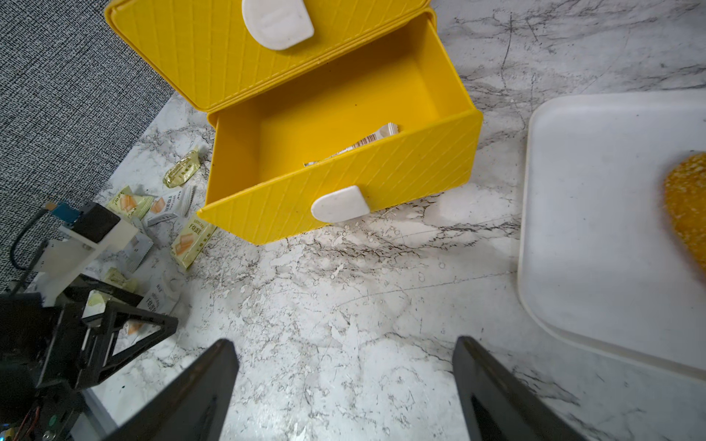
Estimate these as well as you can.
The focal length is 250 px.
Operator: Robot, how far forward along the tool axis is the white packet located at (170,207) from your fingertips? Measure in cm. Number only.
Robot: 30.8
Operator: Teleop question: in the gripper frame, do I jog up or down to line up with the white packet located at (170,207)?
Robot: down
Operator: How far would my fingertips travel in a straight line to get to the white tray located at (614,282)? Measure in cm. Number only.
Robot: 22.7
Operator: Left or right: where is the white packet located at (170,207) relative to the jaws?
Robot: left
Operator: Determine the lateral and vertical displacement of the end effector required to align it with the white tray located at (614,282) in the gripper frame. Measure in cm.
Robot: 20.6 right, 4.0 down
